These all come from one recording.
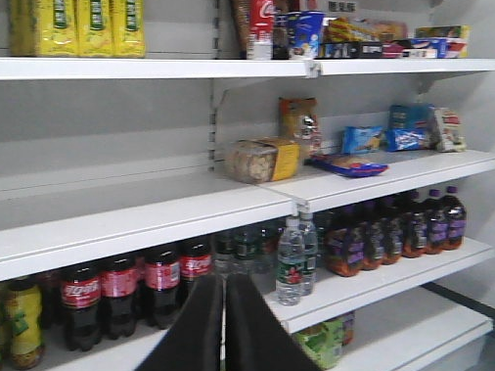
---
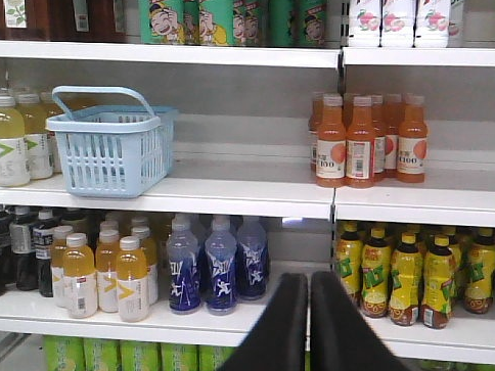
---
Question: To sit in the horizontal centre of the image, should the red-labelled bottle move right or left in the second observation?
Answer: left

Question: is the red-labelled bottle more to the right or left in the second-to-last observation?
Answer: left

